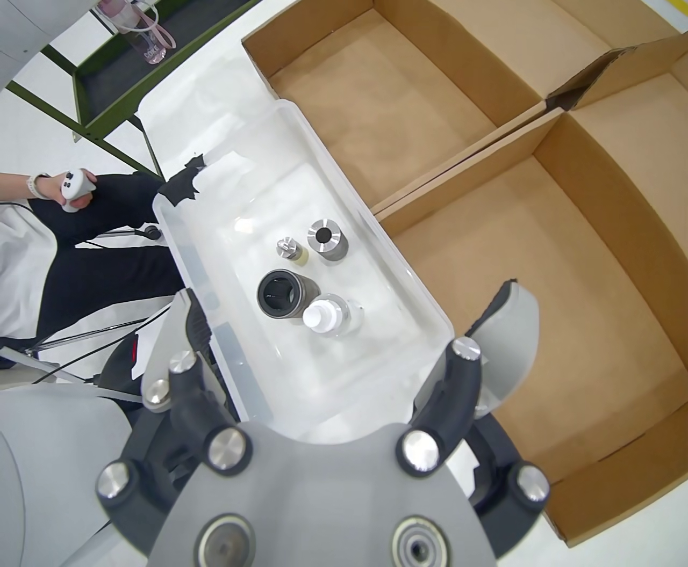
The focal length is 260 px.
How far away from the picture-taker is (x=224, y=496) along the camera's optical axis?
0.164 feet

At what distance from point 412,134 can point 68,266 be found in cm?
73.8

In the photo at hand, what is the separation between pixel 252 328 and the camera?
0.34 meters

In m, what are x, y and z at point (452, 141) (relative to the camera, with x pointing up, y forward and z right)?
(0.164, 0.308, 0.145)

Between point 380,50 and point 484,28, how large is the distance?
14.4 cm

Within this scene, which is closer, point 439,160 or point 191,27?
point 439,160

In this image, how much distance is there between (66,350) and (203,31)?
143.5 cm

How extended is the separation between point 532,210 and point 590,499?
28.6 centimetres

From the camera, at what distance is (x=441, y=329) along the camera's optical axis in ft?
0.65

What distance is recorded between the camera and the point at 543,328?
0.841 ft

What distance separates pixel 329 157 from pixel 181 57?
0.79 m

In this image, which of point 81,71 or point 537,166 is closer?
point 537,166

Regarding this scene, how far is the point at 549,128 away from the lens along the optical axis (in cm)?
24.0

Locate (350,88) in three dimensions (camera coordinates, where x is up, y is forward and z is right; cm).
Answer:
(26.2, 35.4, 2.2)

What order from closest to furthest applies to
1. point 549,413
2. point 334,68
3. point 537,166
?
1. point 549,413
2. point 537,166
3. point 334,68

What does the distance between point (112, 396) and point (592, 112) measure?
31.30 inches

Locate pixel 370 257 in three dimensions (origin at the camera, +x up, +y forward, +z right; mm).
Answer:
(20, 315, 43)

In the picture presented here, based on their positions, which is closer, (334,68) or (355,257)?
(355,257)

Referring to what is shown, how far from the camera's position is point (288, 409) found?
12.30 inches

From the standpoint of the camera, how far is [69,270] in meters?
0.54

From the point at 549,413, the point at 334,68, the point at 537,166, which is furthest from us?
the point at 334,68

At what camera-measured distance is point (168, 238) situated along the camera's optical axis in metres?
0.28

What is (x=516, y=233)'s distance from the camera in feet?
0.91
